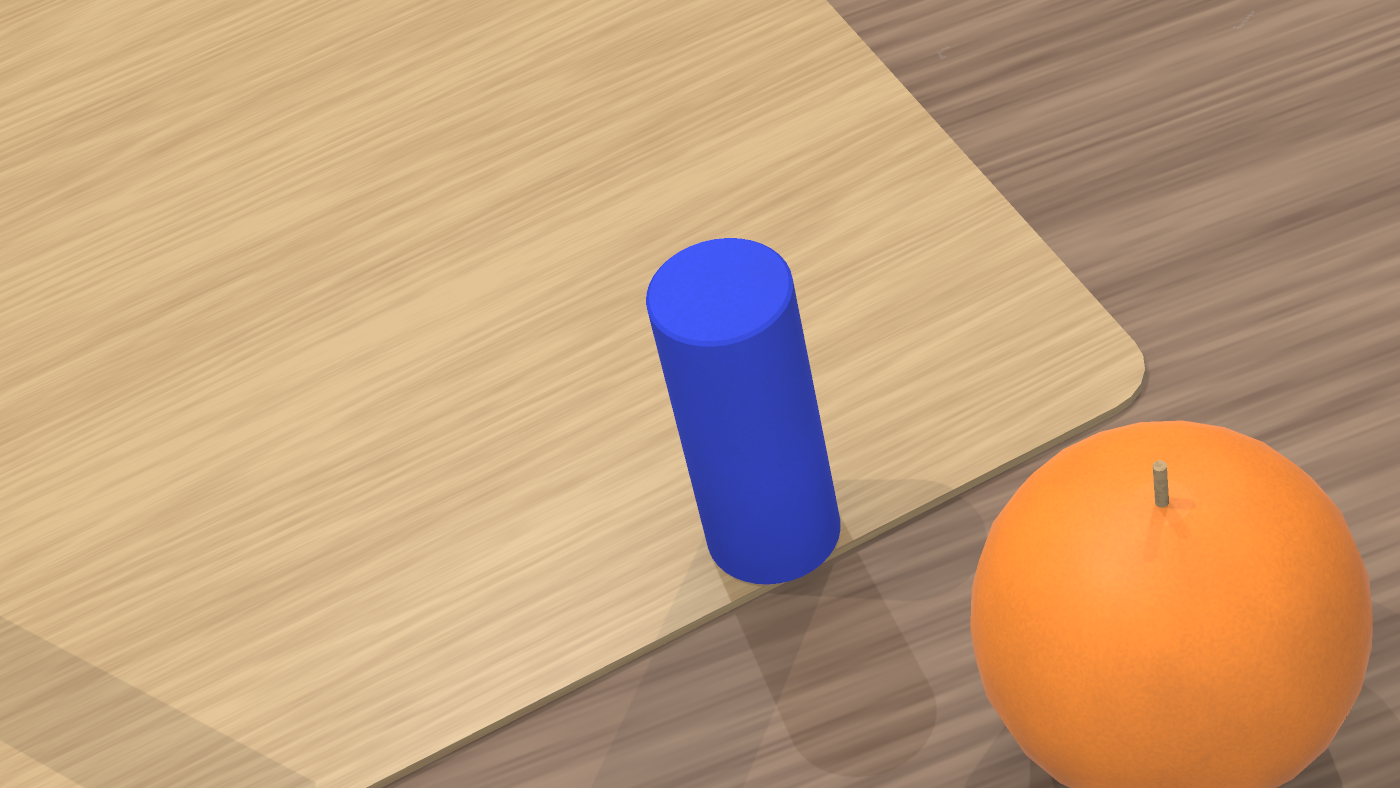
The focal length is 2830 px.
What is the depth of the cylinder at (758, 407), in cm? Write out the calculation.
Real size ≈ 2.8 cm
Edges: (677, 428), (815, 394)
Apparent size = √((815 - 677)² + (428 - 394)²) = 142 px
Depth = focal length · real size / apparent size = 2830 · 2.8 / 142 = 55.8 cm
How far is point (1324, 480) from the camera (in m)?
0.593
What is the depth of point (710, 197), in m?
0.676
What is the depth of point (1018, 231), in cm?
65.2
